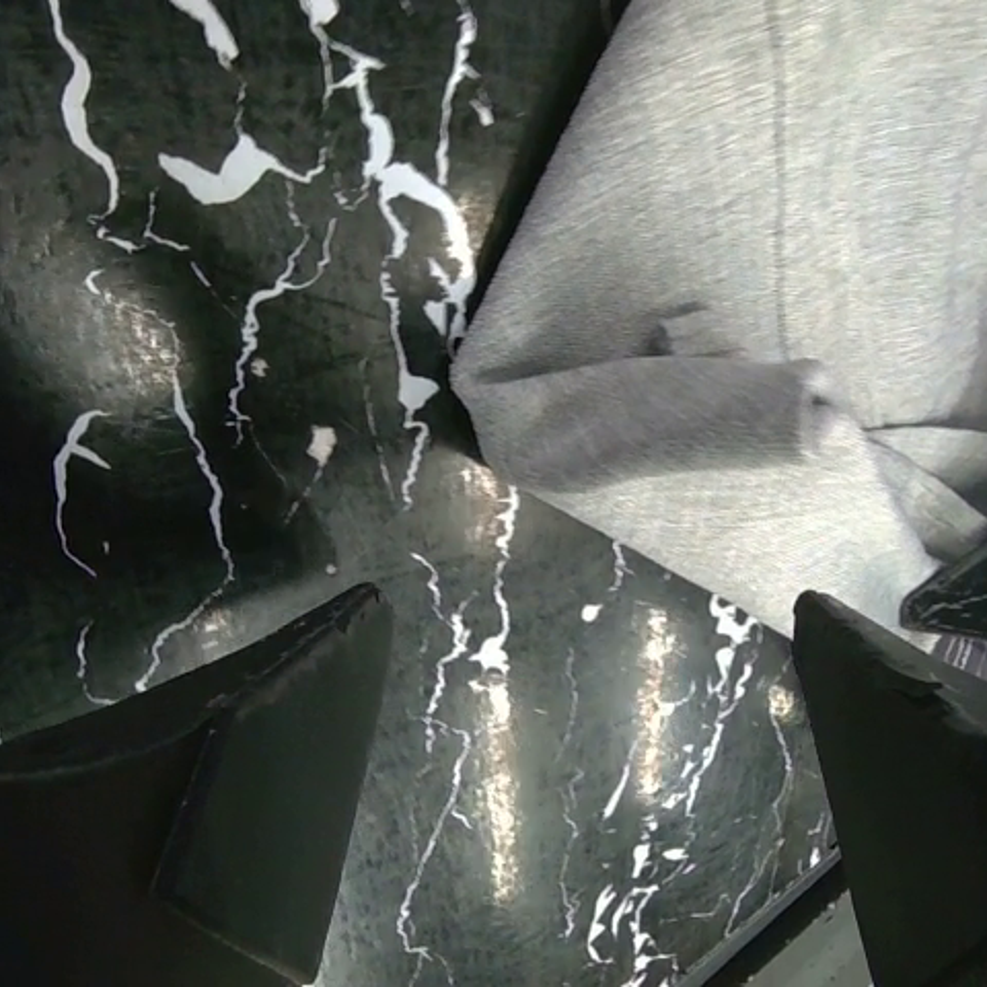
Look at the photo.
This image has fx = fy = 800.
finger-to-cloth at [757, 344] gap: 10.2 cm
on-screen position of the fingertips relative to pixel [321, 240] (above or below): below
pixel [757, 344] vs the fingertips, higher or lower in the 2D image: higher
